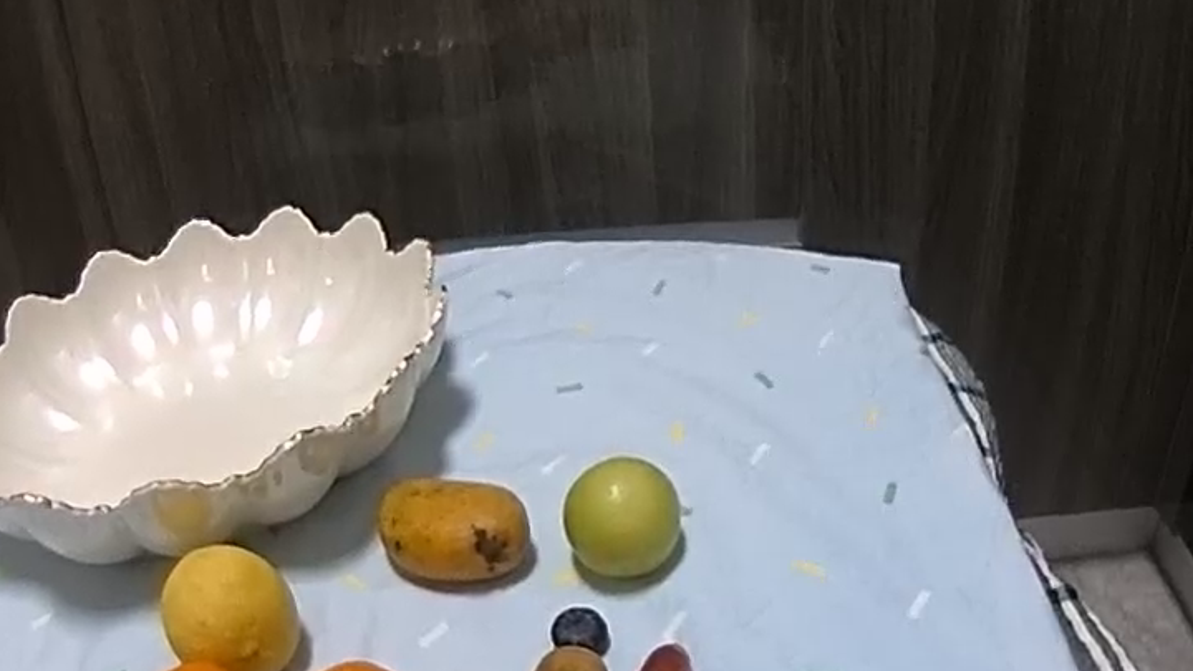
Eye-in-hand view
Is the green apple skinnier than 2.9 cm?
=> No.
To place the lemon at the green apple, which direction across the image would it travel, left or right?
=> Right.
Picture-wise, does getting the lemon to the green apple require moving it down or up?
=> Up.
